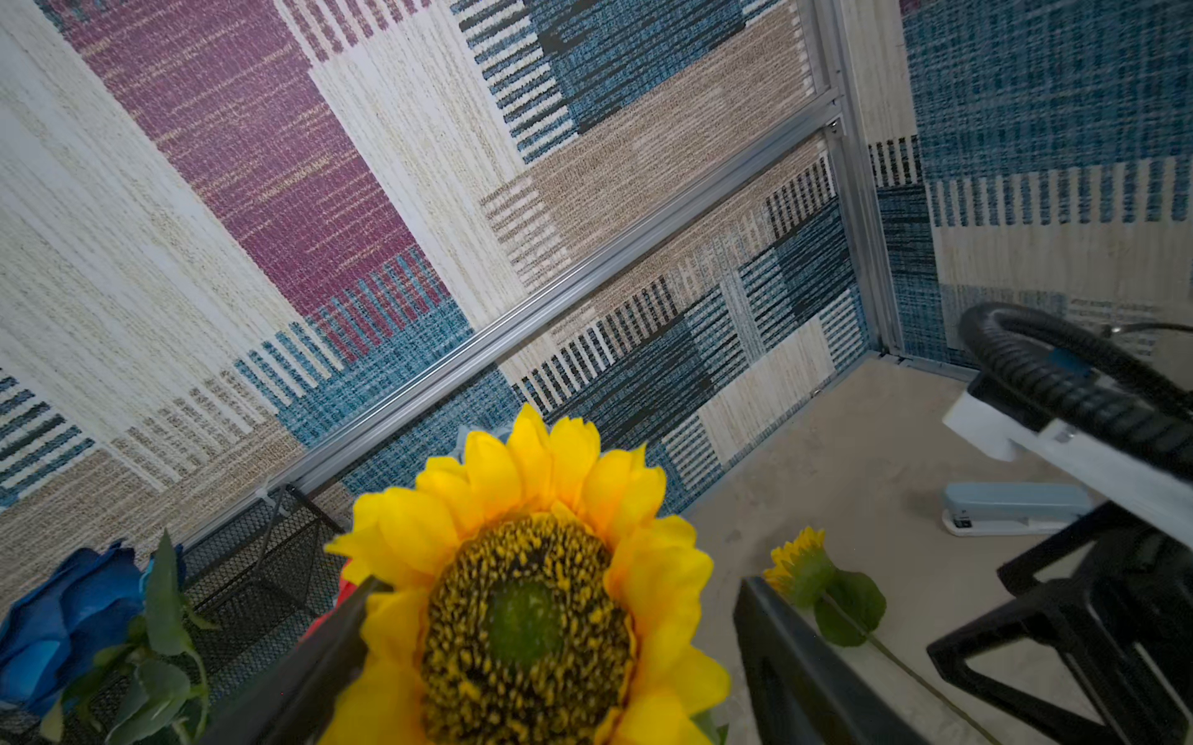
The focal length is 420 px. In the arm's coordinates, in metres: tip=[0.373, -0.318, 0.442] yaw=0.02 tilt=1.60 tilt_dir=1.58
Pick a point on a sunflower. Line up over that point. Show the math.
Sunflower: pixel (532, 627)
Going straight down, the gripper lands at: (578, 597)
Gap right in the picture ≈ -0.006 m
Gap up in the picture ≈ -0.010 m
Picture right, in the arm's axes = (cos(yaw), sin(yaw)) = (cos(0.02), sin(0.02)) = (1.000, 0.020)
Picture up, in the arm's axes = (-sin(yaw), cos(yaw)) = (-0.020, 1.000)
Move = gap right × picture right + gap up × picture up = -0.006 × (1.000, 0.020) + (-0.010) × (-0.020, 1.000) = (-0.006, -0.010) m
Goal = tip + move = (0.373, -0.318) + (-0.006, -0.010) = (0.367, -0.328) m
Distance to move = √((-0.006)² + (-0.010)²) = 0.012 m
Already lined up (within 0.02 m)? 0.012 < 0.02, so yes
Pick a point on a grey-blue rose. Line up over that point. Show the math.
Grey-blue rose: pixel (84, 619)
Going straight down, the gripper lands at: (578, 597)
Gap right in the picture ≈ -0.233 m
Gap up in the picture ≈ 0.056 m (as if seen from straight overhead; perspective puts the point's pixel below the landing spot)
Picture right, in the arm's axes = (cos(yaw), sin(yaw)) = (cos(0.02), sin(0.02)) = (1.000, 0.020)
Picture up, in the arm's axes = (-sin(yaw), cos(yaw)) = (-0.020, 1.000)
Move = gap right × picture right + gap up × picture up = -0.233 × (1.000, 0.020) + 0.056 × (-0.020, 1.000) = (-0.234, 0.051) m
Goal = tip + move = (0.373, -0.318) + (-0.234, 0.051) = (0.139, -0.267) m
Distance to move = √((-0.234)² + 0.051²) = 0.239 m
Already lined up (within 0.02 m)? 0.239 ≥ 0.02, so no
